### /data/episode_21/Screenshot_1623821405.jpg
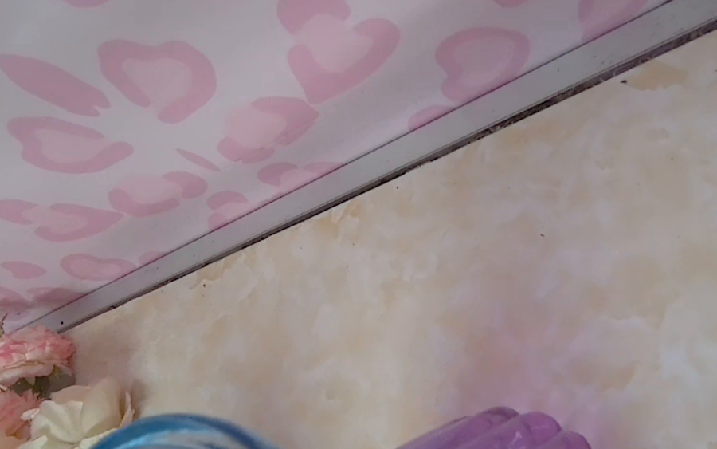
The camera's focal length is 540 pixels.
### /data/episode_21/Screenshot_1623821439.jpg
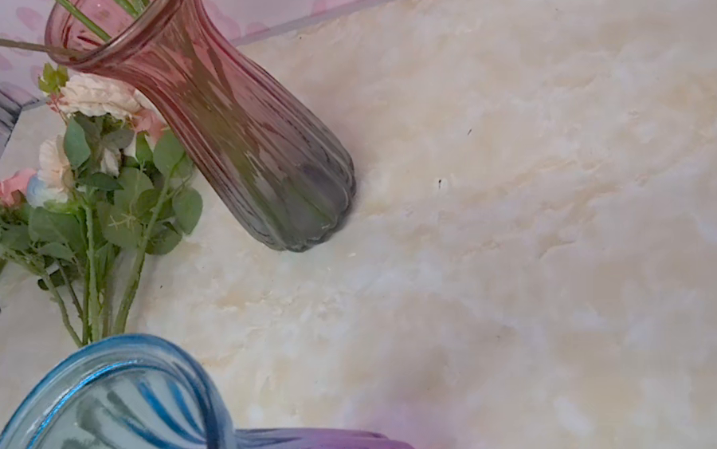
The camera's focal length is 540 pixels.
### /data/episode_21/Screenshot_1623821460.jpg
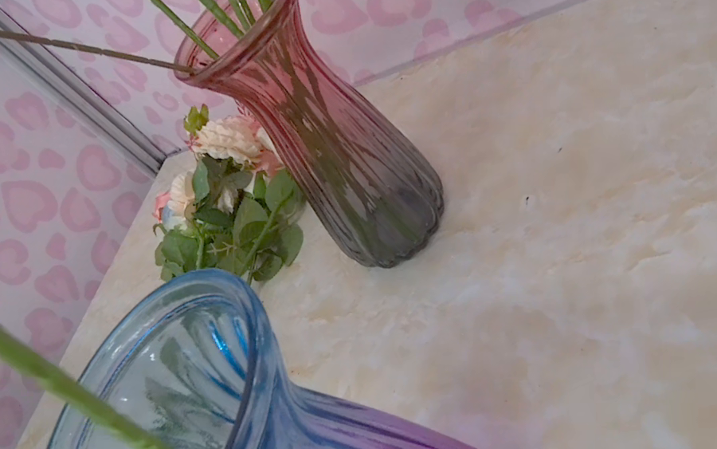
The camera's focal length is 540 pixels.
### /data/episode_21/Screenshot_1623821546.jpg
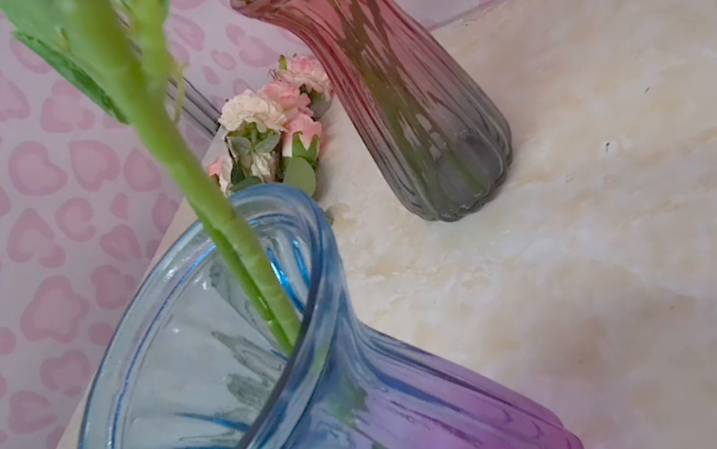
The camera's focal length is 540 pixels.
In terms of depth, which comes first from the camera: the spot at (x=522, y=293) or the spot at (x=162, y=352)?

the spot at (x=162, y=352)

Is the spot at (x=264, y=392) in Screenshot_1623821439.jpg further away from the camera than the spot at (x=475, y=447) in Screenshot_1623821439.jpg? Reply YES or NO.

YES

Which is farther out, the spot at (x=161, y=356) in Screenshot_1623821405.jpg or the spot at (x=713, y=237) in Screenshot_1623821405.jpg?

the spot at (x=161, y=356) in Screenshot_1623821405.jpg

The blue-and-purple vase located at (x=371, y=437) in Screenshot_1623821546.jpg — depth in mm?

161 millimetres

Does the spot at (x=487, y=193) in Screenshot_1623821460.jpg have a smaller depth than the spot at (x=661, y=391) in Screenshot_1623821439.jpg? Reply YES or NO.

NO

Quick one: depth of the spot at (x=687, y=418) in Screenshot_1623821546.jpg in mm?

250 millimetres

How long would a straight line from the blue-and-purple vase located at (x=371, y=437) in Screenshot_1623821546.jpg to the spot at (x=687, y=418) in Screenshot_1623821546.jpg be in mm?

185 millimetres

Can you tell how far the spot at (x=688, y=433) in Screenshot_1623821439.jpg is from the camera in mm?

271 millimetres

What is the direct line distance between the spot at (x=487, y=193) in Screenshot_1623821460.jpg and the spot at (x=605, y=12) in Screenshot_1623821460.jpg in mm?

195 millimetres

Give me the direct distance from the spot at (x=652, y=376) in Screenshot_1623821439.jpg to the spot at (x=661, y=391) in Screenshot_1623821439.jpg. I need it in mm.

9 millimetres

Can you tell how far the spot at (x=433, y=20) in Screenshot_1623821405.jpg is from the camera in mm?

294 millimetres

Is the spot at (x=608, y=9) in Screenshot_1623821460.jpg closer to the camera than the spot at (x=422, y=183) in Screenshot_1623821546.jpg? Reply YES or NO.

NO

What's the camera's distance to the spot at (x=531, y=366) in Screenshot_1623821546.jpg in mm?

319 millimetres

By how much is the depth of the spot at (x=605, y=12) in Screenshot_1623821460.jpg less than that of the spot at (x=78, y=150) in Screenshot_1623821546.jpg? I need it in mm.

342 millimetres

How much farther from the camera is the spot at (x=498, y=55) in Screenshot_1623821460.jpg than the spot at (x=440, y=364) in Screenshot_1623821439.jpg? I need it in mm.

188 millimetres

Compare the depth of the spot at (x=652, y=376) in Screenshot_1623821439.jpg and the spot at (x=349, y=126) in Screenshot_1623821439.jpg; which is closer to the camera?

the spot at (x=652, y=376) in Screenshot_1623821439.jpg

